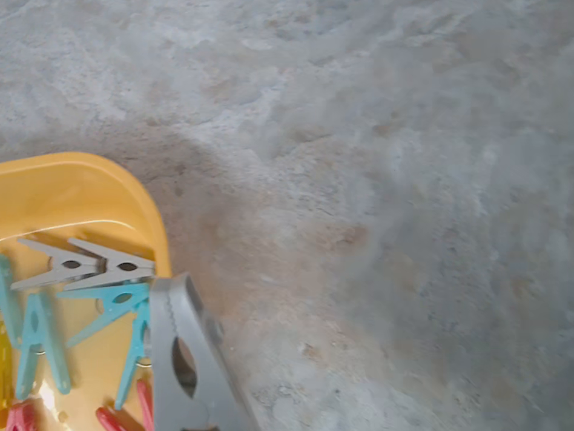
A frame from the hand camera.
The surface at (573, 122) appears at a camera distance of 263 mm.
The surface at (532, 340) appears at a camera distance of 240 mm.
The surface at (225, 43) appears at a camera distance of 260 mm.
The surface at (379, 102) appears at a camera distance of 258 mm.
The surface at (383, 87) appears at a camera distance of 259 mm.
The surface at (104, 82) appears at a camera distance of 249 mm.
